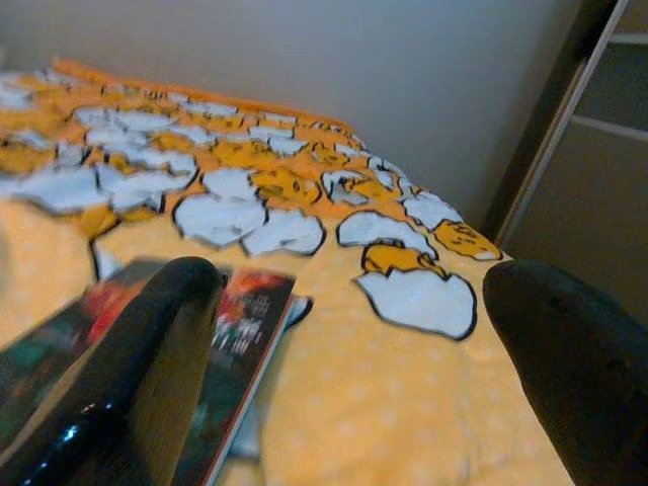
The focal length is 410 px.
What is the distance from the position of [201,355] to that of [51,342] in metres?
0.202

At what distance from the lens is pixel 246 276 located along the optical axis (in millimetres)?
330

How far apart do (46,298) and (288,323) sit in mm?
172

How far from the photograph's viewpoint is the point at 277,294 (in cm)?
31.5

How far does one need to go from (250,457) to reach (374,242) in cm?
33.6

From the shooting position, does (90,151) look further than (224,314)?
Yes

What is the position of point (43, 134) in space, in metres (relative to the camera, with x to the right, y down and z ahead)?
(-0.437, -0.165, 0.626)

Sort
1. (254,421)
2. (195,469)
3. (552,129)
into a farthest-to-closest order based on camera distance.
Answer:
1. (552,129)
2. (254,421)
3. (195,469)

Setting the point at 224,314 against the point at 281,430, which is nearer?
the point at 281,430

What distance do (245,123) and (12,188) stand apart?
0.594 meters

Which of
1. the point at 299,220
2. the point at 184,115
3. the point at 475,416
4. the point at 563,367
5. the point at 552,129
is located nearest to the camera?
the point at 563,367

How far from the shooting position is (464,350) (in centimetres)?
34.7

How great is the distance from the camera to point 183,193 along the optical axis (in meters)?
0.533

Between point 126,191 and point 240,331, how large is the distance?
0.322 m

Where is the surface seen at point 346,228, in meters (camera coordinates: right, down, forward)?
(0.029, -0.016, 0.534)

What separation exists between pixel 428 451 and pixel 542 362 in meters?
0.198

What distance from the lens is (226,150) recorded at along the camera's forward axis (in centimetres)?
75.6

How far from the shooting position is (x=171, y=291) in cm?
7.9

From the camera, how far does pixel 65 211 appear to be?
0.416m

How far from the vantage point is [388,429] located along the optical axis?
25.5 centimetres

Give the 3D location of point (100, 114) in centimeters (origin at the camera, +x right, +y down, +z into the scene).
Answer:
(-43.2, -24.3, 78.0)

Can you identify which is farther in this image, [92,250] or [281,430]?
[92,250]

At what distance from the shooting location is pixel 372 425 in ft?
0.840
